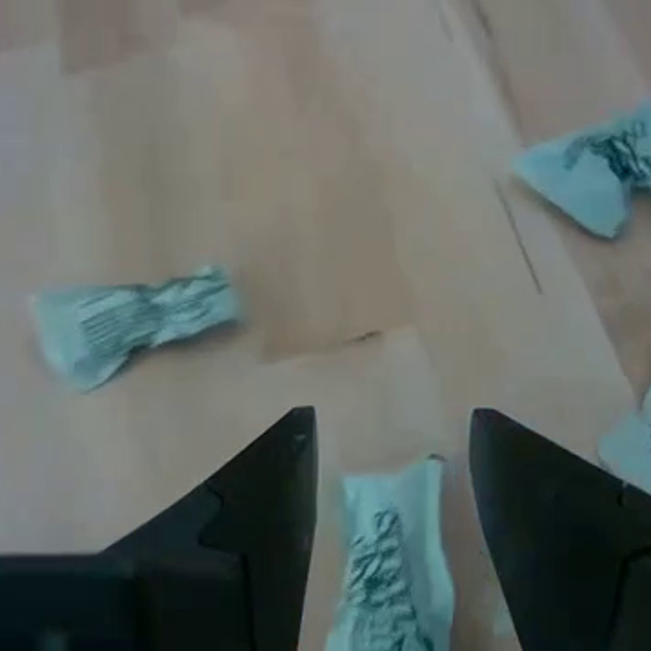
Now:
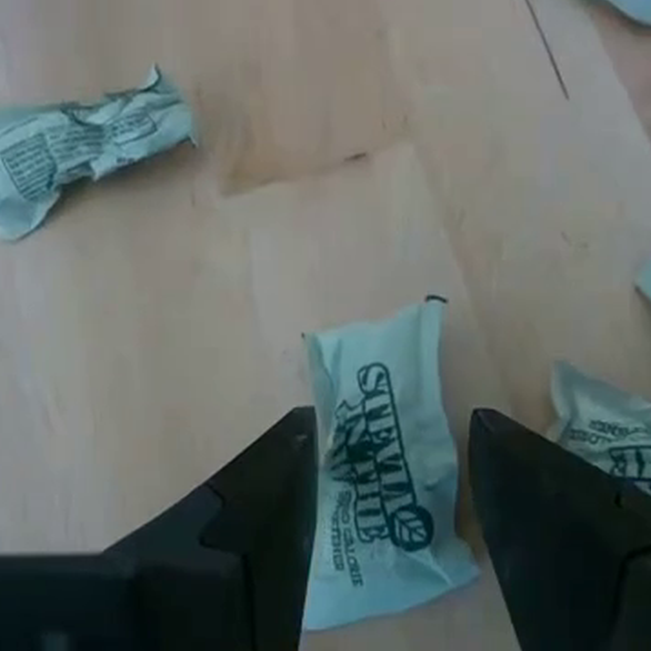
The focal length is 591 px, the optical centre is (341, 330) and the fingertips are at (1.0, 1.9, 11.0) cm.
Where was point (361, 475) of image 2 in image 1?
[374, 603]
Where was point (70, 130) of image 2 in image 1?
[138, 306]
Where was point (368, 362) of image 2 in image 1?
[382, 509]
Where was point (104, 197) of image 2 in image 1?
[162, 360]
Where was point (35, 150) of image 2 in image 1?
[109, 321]
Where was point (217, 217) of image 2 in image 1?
[254, 380]
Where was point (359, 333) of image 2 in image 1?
[375, 482]
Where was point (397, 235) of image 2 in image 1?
[402, 403]
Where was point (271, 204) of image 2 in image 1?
[300, 372]
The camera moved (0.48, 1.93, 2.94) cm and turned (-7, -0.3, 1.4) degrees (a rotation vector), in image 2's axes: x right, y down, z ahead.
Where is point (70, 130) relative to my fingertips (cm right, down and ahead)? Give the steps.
Match in image 1: (138, 306)
Lens distortion: small
With the camera's turn undone = (138, 306) rotated by (7, 0.3, -1.4) degrees = (138, 238)
Shift in y = 238 - 130 = 108 px
Pixels from centre = 238 - 330 = -92 px
Depth = (focal length · move down - pixels from centre · move ahead) / shift = (591 · 1.93 - (-92) · 2.94) / 108 = (1140.63 - (-270.48)) / 108 = 1411.11 / 108 = 13.1 cm
Right of the camera = (x - centre x) · depth / focal length = (70 - 341) · 13.1 / 591 = -6.0 cm
Down from the camera = (y - centre y) · depth / focal length = (130 - 330) · 13.1 / 591 = -4.4 cm
From the fingertips = (right, down, depth) - fingertips = (-6.0, -4.4, 13.1) - (1.0, 1.9, 11.0) = (-7.0, -6.3, 2.1) cm
Would closing now pinch that exact spot? no
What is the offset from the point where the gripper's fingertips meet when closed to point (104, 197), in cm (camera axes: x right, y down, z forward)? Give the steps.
Match in image 1: (162, 360)
Lens distortion: small
With the camera's turn undone = (162, 360) rotated by (7, 0.3, -1.4) degrees = (165, 292)
Shift in y = 292 - 197 = 95 px
Pixels from centre = 292 - 330 = -38 px
Depth = (focal length · move down - pixels from centre · move ahead) / shift = (591 · 1.93 - (-38) · 2.94) / 95 = (1140.63 - (-111.72)) / 95 = 1252.35 / 95 = 13.2 cm
Right of the camera = (x - centre x) · depth / focal length = (104 - 341) · 13.2 / 591 = -5.3 cm
Down from the camera = (y - centre y) · depth / focal length = (197 - 330) · 13.2 / 591 = -3.0 cm
From the fingertips = (right, down, depth) - fingertips = (-5.3, -3.0, 13.2) - (1.0, 1.9, 11.0) = (-6.3, -4.9, 2.2) cm
Would closing now pinch that exact spot? no
